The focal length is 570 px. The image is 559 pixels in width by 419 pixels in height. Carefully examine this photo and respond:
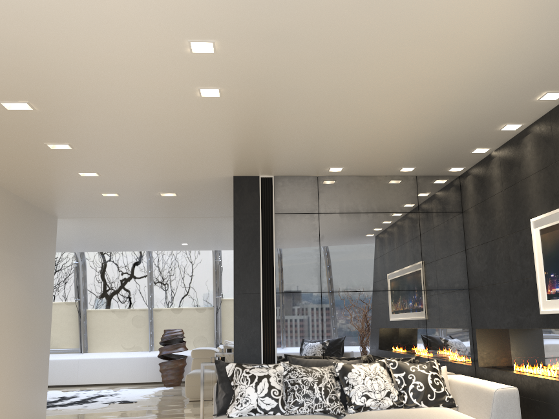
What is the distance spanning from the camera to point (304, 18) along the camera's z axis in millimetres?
3164

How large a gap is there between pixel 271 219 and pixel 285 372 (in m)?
1.74

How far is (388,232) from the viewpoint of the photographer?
6398 millimetres

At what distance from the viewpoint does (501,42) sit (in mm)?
3449

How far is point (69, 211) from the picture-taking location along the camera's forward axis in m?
8.19

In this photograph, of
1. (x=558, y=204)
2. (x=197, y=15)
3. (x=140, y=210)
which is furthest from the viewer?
(x=140, y=210)

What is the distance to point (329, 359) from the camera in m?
5.73

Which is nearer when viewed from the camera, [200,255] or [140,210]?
[140,210]

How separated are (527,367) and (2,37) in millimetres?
5007

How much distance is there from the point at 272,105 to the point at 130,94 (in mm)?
1042

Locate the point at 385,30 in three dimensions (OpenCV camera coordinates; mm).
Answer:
(612, -1037, 3295)

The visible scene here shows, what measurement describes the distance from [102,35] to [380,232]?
13.0ft

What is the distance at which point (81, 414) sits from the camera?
8.74 meters

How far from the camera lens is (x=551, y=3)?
3.03m

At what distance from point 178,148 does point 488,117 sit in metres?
2.79

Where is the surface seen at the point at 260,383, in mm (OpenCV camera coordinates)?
(-176, 1587, 5214)

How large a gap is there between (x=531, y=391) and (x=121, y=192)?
198 inches

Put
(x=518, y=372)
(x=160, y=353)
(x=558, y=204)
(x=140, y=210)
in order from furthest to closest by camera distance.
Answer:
(x=160, y=353) → (x=140, y=210) → (x=518, y=372) → (x=558, y=204)

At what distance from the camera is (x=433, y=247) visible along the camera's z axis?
252 inches

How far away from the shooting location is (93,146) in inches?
210

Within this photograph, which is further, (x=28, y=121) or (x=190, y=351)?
(x=190, y=351)

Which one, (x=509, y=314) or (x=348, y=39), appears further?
(x=509, y=314)

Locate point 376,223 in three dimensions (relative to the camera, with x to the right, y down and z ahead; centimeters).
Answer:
(109, 16, 641)
